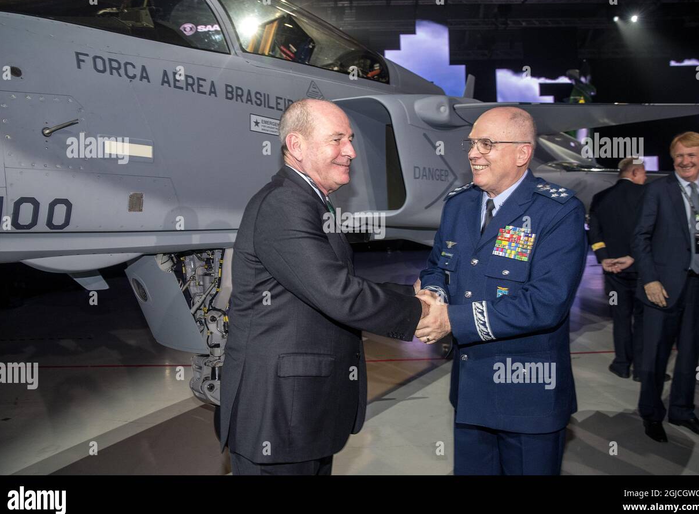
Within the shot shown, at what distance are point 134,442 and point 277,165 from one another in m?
2.03

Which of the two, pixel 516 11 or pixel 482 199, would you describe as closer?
pixel 482 199

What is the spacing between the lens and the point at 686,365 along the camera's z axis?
3.38 m

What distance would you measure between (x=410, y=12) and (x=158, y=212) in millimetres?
15026

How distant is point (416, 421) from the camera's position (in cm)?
364

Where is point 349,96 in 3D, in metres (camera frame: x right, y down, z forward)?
(0.00, -1.30, 4.09)

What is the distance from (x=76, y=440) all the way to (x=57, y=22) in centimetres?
254

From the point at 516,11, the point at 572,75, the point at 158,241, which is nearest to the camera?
the point at 158,241

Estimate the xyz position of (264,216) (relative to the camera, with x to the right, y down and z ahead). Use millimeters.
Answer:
(-272, -130, 1618)

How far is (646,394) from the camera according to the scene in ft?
11.1

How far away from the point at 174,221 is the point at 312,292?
1.59 m

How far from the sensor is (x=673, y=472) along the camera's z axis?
291 cm

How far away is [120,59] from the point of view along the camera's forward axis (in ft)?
8.56

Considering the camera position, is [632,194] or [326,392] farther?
[632,194]

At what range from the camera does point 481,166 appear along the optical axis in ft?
6.04

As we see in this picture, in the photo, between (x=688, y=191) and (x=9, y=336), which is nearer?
(x=688, y=191)

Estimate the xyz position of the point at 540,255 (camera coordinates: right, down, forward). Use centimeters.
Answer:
(65, 0, 172)

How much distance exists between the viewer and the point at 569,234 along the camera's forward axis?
5.57ft

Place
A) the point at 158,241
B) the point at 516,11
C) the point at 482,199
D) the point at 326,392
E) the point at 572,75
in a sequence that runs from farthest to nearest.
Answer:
the point at 516,11
the point at 572,75
the point at 158,241
the point at 482,199
the point at 326,392

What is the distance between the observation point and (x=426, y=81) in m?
5.47

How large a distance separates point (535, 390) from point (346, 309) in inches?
28.5

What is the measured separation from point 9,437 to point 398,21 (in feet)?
51.1

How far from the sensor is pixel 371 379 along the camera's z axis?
4.59 metres
